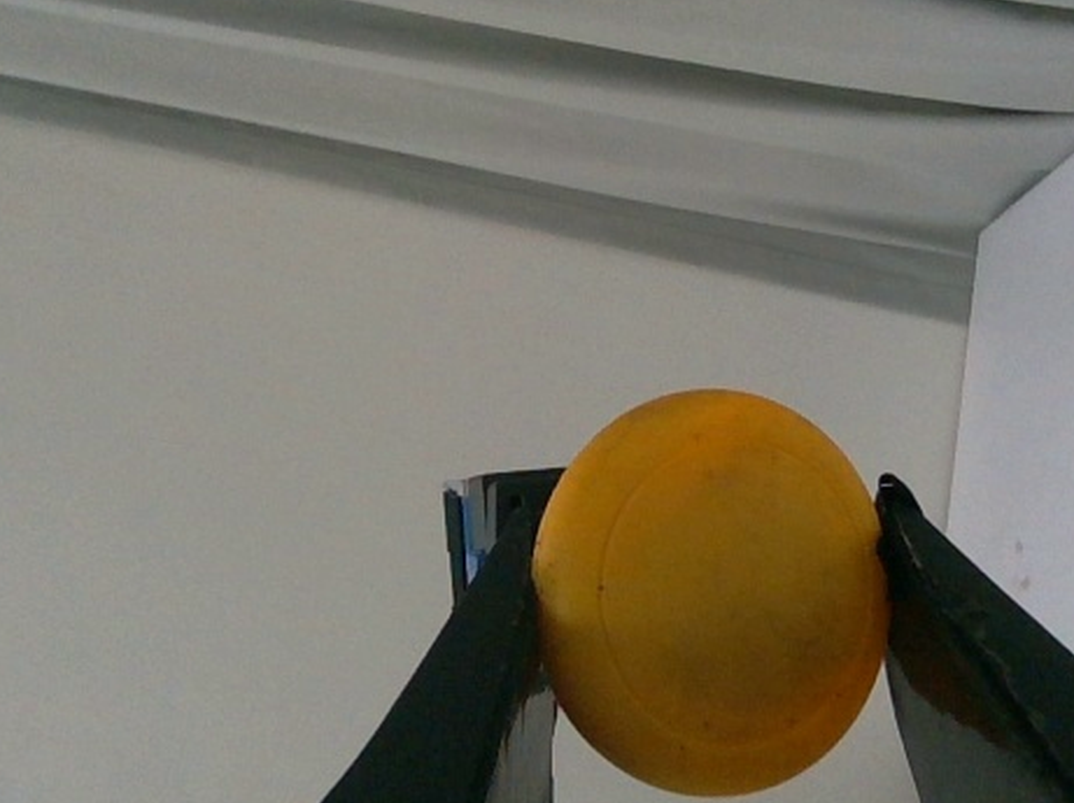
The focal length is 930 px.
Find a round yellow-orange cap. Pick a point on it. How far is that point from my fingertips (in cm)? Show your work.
Where the fingertips would meet: pixel (670, 522), depth ≈ 10.0 cm
Round yellow-orange cap: pixel (707, 569), depth ≈ 8.6 cm
Ahead = object depth − fingertip depth = 8.6 − 10.0 = -1.4 cm
Right of the fingertips ≈ 0.2 cm
Down from the fingertips ≈ 0.1 cm
Distance = √(ahead² + right² + down²) = √((-1.4)² + 0.2² + 0.1²) = 1.4 cm
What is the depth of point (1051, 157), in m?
0.702
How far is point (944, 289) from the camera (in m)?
0.866
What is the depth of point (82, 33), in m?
0.747
